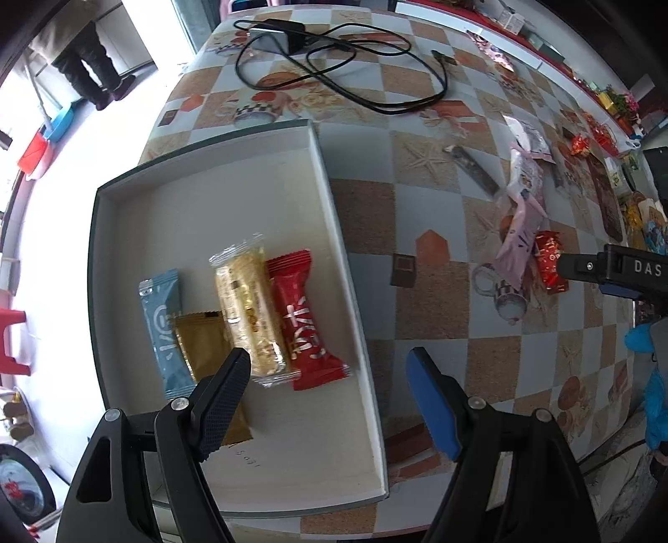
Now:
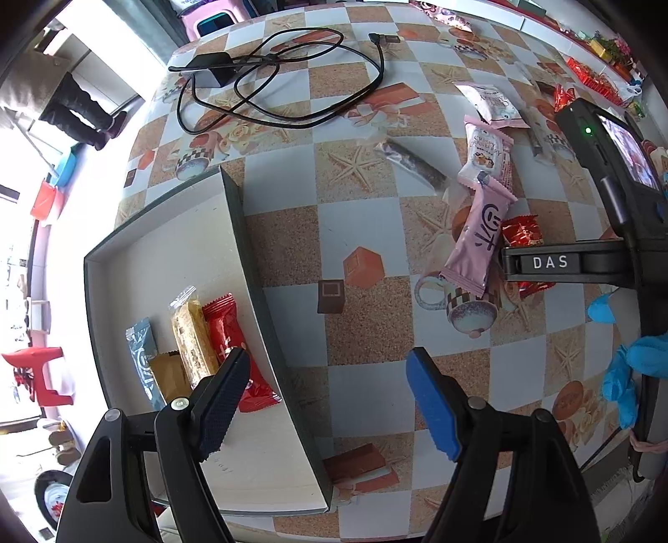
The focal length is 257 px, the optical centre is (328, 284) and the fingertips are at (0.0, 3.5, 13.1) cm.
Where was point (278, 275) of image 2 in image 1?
[352, 242]
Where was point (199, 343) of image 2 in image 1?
[263, 301]
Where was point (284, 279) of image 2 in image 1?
[358, 247]
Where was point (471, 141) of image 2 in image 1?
[515, 163]
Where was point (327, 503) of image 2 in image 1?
[385, 490]
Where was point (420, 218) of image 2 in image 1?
[477, 216]
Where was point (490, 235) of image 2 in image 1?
[529, 240]
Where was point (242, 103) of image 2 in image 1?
[312, 75]
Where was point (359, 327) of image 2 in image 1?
[426, 303]
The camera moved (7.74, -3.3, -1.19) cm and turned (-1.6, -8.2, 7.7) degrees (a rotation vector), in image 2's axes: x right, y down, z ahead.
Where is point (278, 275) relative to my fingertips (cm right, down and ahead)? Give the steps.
In image 1: (352, 242)
Lens distortion: small
Corrected for the turn = (352, 242) rotated by (1.6, 8.2, -7.7) degrees = (383, 228)
Disparity in x = 383 - 278 = 105 px
Pixels from centre = 383 - 328 = 55 px
Depth = (focal length * move right - pixels from centre * move ahead) / disparity = (257 * 7.74 - 55 * (-1.19)) / 105 = (1989.18 - (-65.45)) / 105 = 2054.63 / 105 = 19.6 cm
Right of the camera = (x - centre x) * depth / focal length = (278 - 328) * 19.6 / 257 = -3.8 cm
Down from the camera = (y - centre y) * depth / focal length = (275 - 284) * 19.6 / 257 = -0.7 cm
Offset = (right, down, depth) - fingertips = (-3.8, -0.7, 19.6) - (0.0, 3.5, 13.1) = (-3.8, -4.2, 6.5) cm
Between the fingers? no
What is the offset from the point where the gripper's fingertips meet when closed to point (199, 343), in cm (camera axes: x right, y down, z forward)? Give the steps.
In image 1: (263, 301)
Lens distortion: too large to triangulate
Depth: about 16.6 cm
Right of the camera: about -9.3 cm
Down from the camera: about 4.3 cm
Offset = (right, down, depth) - fingertips = (-9.3, 4.3, 16.6) - (0.0, 3.5, 13.1) = (-9.3, 0.8, 3.5) cm
Between the fingers? no
